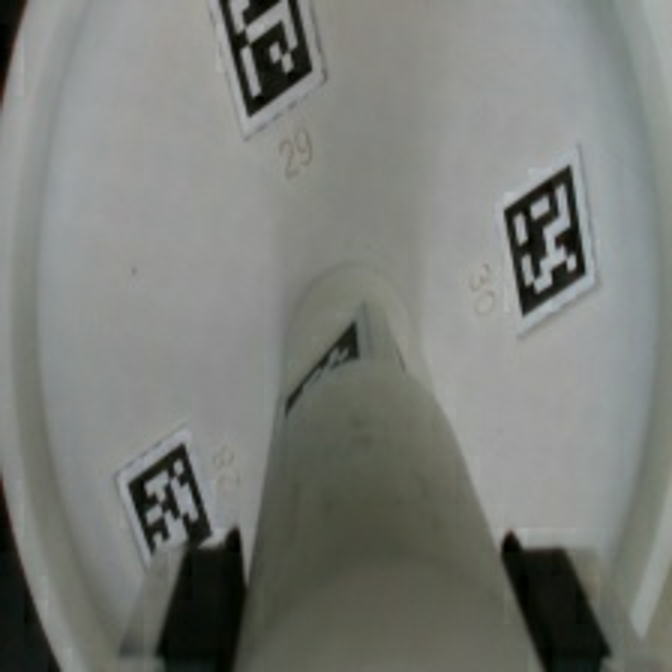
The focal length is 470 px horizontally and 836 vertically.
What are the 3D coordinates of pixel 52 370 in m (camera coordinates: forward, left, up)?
(0.144, 0.087, -0.007)

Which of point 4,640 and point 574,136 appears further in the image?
point 4,640

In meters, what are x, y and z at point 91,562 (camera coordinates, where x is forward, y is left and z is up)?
(0.154, 0.081, -0.042)

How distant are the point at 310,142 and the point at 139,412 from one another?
0.071m

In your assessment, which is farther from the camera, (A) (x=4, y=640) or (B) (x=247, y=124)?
(A) (x=4, y=640)

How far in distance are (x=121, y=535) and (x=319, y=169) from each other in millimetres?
92

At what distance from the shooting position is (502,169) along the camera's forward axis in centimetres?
13.9

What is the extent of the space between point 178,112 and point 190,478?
6.4 cm

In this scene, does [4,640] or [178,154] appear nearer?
[178,154]

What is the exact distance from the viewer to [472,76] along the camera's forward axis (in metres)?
0.135

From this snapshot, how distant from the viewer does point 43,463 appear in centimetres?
14.4

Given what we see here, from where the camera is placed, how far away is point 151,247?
0.140 meters

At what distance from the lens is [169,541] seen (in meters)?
0.155

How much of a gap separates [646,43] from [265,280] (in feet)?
0.365

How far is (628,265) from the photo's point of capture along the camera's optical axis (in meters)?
0.144

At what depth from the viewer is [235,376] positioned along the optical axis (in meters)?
0.147

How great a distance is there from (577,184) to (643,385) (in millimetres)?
43

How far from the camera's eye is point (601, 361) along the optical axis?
0.149m

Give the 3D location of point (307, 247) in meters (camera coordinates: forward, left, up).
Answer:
(0.142, 0.010, 0.014)

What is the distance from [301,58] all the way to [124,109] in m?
0.050

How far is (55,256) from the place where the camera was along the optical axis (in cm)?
13.9
